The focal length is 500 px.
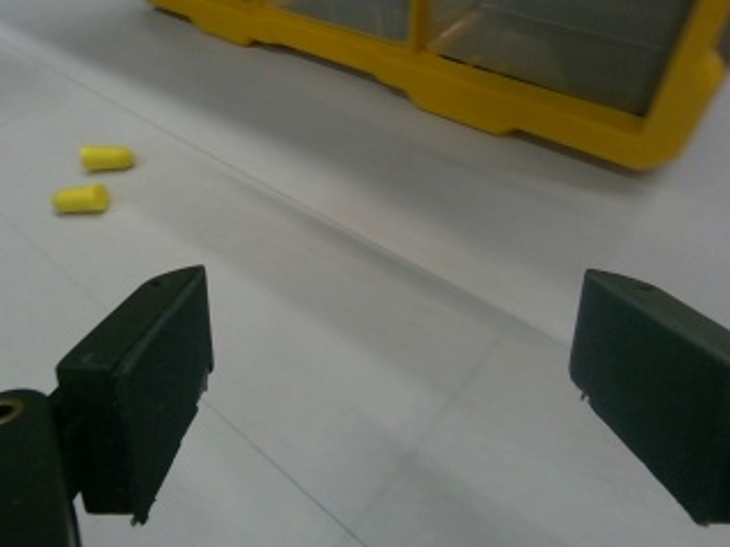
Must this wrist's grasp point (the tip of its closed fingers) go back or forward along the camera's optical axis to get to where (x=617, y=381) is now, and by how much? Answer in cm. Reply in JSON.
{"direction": "back", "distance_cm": 2.4}

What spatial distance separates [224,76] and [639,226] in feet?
0.82

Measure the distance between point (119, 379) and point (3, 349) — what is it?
0.536 feet

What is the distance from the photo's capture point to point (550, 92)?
234mm

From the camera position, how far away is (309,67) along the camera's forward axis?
0.31 metres

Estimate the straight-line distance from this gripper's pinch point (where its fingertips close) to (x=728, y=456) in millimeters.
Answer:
65

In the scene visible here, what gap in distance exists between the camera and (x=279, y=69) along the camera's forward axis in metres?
0.31

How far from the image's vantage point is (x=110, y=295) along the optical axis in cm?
20.0

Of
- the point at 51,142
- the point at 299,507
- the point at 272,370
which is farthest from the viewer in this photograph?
the point at 51,142

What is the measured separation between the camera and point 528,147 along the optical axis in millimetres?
251

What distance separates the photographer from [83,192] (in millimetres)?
223

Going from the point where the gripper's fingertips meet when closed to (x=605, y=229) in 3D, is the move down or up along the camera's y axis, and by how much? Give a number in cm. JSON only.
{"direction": "up", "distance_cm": 2.5}

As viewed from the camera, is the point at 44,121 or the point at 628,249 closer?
the point at 628,249

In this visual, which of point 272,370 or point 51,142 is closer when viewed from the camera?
point 272,370

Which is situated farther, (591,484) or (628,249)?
(628,249)

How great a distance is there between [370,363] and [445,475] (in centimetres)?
4.5

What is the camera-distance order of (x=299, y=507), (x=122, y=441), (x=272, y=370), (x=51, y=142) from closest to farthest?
(x=122, y=441) < (x=299, y=507) < (x=272, y=370) < (x=51, y=142)

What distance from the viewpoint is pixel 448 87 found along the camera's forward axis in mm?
254

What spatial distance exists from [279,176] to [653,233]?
0.17 m

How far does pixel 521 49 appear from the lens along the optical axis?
234mm

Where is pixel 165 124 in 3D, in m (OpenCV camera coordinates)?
(-0.115, -0.086, 0.280)

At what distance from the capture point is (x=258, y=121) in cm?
27.8

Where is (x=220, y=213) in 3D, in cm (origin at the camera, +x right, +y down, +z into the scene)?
(-6.8, -2.8, 23.0)

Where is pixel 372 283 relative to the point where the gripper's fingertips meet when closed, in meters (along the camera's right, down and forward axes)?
(-0.001, -0.002, 0.086)

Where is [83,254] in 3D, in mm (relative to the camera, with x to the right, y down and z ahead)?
(-126, -9, 215)

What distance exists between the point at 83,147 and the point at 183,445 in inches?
7.66

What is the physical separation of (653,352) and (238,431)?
0.13 metres
